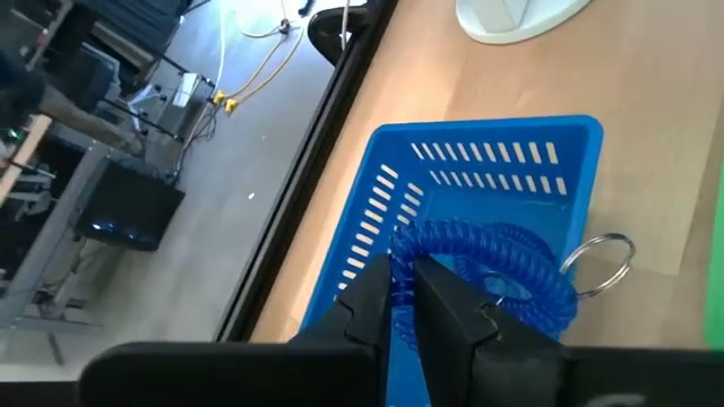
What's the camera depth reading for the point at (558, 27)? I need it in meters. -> That's 0.23m.
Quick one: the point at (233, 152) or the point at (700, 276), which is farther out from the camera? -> The point at (233, 152) is deeper.
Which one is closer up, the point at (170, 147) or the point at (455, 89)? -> The point at (455, 89) sits closer.
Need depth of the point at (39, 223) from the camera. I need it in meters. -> It's about 2.30m away.
